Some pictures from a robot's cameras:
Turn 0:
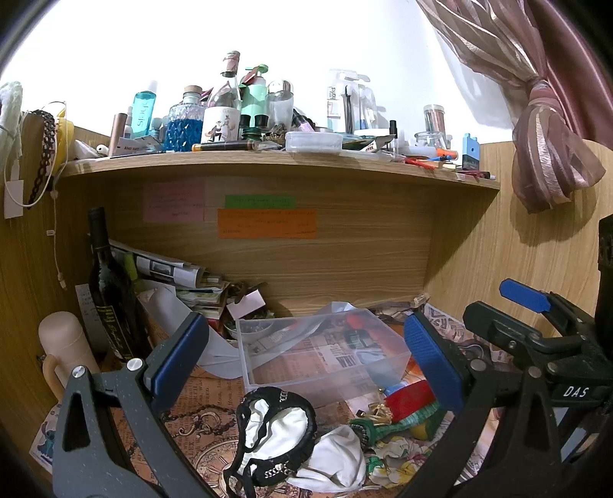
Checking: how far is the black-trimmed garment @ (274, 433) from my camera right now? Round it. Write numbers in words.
nineteen centimetres
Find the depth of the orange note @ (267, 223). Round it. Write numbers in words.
forty-nine centimetres
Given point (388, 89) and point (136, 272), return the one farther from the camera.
point (388, 89)
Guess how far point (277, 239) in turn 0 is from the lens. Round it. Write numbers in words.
fifty centimetres
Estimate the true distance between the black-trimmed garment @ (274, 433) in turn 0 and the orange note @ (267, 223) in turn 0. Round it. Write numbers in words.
thirty-nine centimetres
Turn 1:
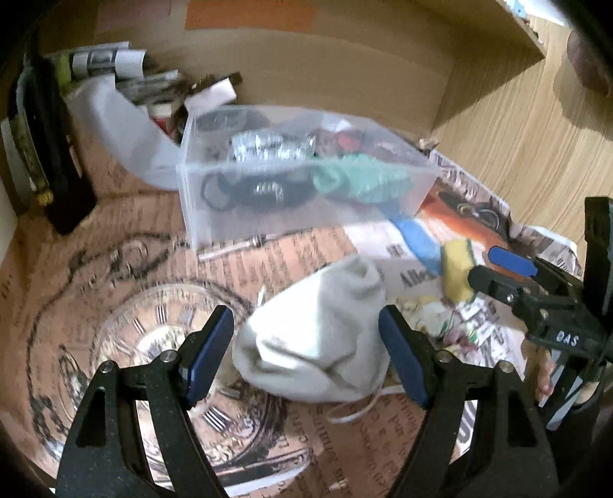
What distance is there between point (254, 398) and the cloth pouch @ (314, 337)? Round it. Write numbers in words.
six centimetres
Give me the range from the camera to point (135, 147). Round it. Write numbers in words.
twenty-one centimetres
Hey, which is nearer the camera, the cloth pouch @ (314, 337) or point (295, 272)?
the cloth pouch @ (314, 337)
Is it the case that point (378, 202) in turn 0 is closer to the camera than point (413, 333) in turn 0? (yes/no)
no
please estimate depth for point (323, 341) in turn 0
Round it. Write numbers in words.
forty-six centimetres
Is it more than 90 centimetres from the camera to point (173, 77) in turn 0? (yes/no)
no
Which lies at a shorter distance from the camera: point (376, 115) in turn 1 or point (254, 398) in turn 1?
point (254, 398) in turn 1
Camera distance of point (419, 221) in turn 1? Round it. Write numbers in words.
twenty-seven centimetres
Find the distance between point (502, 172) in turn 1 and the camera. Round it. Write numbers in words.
thirty centimetres
